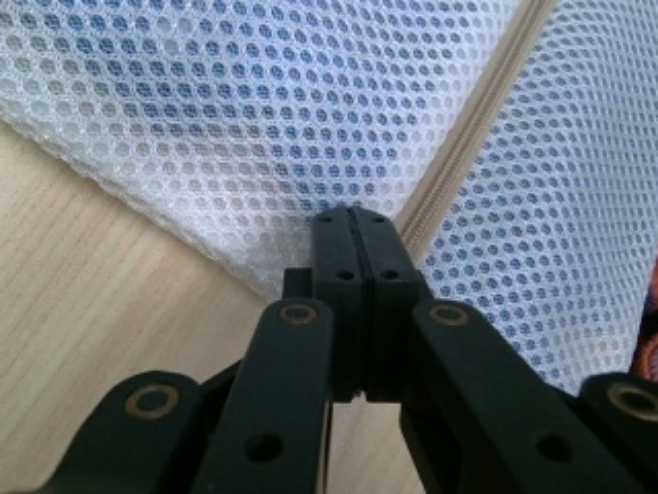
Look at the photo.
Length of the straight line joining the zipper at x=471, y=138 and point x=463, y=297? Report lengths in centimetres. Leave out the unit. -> 4.5
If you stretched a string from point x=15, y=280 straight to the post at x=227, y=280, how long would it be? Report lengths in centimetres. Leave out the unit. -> not visible
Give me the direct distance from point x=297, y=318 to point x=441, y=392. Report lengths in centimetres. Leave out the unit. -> 2.4
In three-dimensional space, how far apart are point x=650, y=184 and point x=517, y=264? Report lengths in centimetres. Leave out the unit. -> 7.0
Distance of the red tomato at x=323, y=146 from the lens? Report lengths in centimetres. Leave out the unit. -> not found
